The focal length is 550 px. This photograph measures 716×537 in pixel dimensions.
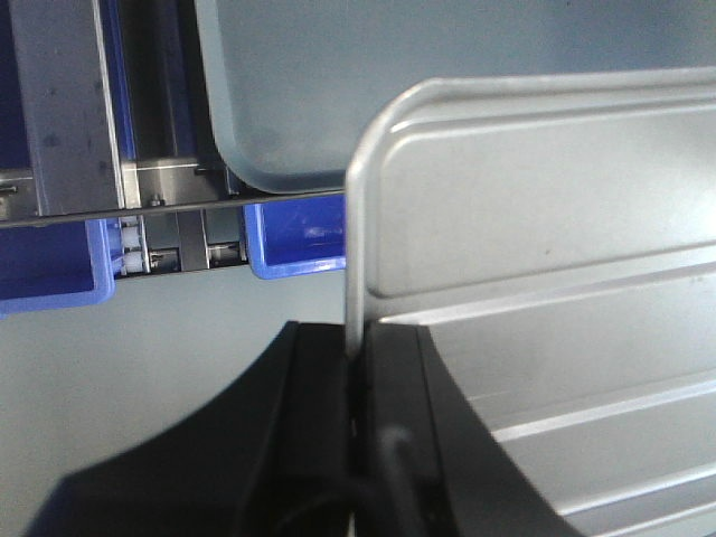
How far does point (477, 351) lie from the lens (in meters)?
0.154

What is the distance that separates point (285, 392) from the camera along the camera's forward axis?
8.8cm

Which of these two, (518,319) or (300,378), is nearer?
(300,378)

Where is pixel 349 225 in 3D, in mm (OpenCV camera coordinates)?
(1, -4, 121)

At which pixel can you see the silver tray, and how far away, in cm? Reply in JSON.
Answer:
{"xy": [537, 225], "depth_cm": 15.0}

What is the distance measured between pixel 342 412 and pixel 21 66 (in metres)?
0.244

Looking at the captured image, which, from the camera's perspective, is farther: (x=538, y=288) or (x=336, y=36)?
(x=336, y=36)

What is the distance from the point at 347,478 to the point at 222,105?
229mm

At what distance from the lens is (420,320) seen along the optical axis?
14.3 cm

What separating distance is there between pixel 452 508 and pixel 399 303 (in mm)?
78

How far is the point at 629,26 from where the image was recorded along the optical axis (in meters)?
0.325

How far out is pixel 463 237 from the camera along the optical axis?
14.3cm

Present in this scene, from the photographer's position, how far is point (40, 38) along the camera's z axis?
0.250 meters

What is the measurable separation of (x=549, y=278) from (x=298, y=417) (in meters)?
0.098

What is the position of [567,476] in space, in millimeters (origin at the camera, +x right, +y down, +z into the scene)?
(73, 76, 182)

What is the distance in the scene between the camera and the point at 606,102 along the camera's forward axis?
14.8 centimetres

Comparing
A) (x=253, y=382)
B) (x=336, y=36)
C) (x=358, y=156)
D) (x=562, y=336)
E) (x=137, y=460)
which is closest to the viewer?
(x=137, y=460)

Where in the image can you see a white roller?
(133,255)

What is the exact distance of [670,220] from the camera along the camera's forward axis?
6.51 inches

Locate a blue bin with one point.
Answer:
(295,239)

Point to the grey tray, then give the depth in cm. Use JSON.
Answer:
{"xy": [369, 79], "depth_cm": 29.4}
